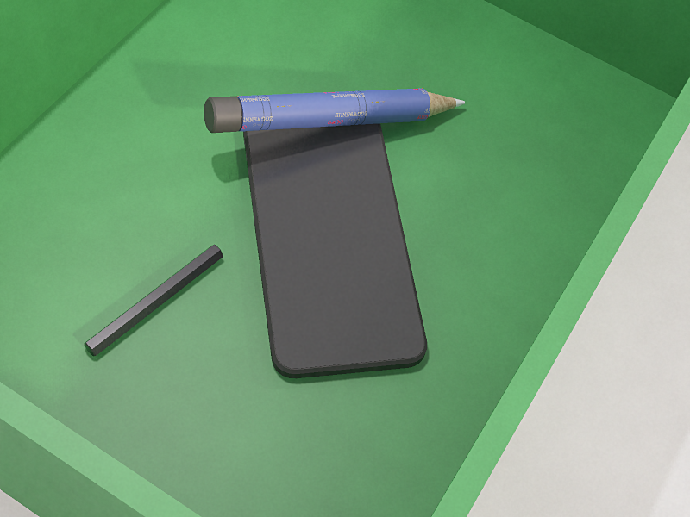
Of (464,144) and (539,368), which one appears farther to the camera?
(464,144)

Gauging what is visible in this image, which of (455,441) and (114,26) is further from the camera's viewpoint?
(114,26)

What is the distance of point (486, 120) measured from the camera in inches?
22.21

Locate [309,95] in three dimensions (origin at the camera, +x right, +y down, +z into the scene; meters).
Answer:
(-0.018, -0.084, 0.515)

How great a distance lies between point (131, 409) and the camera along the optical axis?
17.85 inches

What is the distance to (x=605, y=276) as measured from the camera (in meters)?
0.522

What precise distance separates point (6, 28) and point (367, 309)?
215 mm

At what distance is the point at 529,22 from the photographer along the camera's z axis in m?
0.607

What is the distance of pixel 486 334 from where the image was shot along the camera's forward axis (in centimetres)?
49.3

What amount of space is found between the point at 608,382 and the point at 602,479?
5.0 centimetres

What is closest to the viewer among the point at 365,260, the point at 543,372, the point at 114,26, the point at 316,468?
the point at 543,372

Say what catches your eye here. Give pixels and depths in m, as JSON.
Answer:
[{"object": "phone", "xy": [332, 252], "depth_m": 0.498}]

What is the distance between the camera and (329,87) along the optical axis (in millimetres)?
564

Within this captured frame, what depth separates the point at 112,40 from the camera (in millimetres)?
558

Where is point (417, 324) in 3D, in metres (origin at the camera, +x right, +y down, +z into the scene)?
(0.035, 0.032, 0.482)

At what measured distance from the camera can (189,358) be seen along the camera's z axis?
0.469 m

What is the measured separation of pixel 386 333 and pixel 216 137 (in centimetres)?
14.7

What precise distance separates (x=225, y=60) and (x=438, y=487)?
0.267 metres
